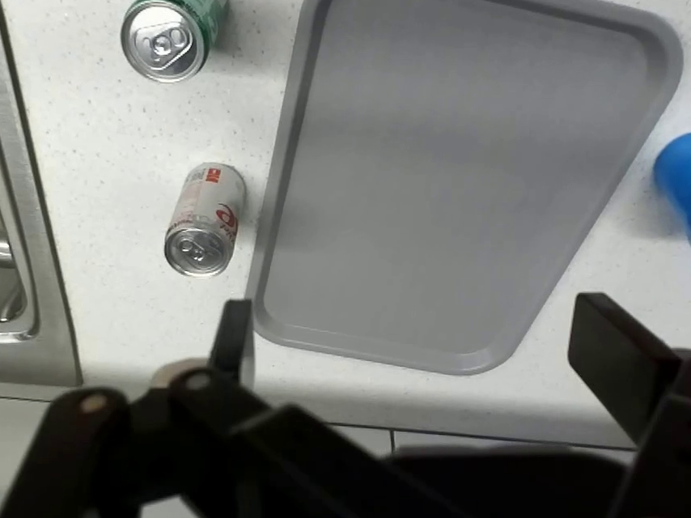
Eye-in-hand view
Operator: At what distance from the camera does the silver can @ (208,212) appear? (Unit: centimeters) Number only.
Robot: 48.0
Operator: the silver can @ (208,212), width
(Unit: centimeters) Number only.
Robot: 5.4
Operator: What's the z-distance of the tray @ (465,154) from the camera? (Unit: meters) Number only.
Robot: 0.528
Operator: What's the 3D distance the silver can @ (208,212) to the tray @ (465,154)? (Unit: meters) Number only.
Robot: 0.234
